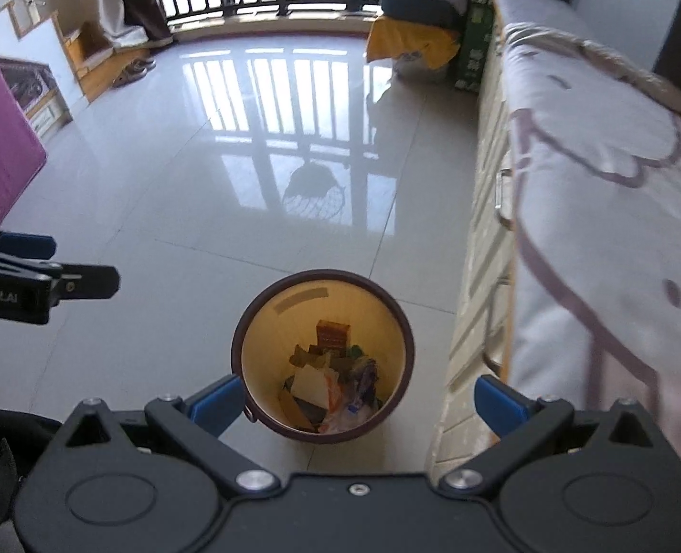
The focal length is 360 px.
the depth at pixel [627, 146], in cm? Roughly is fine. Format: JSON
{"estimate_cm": 24}
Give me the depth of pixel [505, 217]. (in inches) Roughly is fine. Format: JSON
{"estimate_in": 14}
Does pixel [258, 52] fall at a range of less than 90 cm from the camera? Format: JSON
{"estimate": false}
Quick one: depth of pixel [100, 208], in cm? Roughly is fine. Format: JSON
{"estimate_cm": 102}
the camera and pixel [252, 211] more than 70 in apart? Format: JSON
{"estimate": false}
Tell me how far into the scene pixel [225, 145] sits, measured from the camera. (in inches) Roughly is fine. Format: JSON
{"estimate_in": 44}
